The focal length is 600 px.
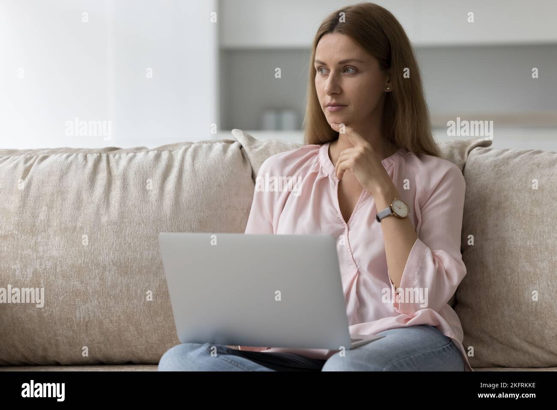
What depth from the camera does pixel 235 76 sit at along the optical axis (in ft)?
14.0

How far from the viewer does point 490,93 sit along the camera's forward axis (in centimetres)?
415

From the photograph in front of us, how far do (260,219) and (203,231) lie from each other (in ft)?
0.51

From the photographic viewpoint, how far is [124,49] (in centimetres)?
392

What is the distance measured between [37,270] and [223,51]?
2878mm

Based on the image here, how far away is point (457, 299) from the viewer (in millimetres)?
1529

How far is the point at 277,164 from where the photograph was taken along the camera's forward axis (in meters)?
1.57

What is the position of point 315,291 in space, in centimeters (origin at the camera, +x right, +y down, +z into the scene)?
(6, 14, 100)

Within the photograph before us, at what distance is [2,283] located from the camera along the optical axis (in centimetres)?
152

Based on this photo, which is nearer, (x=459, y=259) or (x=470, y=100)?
(x=459, y=259)

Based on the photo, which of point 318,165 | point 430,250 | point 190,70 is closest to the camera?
point 430,250

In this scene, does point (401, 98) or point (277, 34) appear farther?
point (277, 34)

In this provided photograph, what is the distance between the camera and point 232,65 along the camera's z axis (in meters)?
4.24

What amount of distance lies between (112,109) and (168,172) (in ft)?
8.17

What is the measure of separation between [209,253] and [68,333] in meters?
0.67

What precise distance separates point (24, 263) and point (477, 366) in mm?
1164

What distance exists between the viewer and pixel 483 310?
57.7 inches

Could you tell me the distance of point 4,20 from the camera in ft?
13.0

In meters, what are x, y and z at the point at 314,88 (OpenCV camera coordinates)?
(0.10, -0.32, 1.64)

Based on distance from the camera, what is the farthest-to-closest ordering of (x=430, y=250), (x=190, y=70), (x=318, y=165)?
(x=190, y=70), (x=318, y=165), (x=430, y=250)

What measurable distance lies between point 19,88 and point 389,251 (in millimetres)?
3478

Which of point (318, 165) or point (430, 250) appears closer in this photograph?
point (430, 250)

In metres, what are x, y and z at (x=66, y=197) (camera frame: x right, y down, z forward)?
(-0.56, -0.02, 1.59)
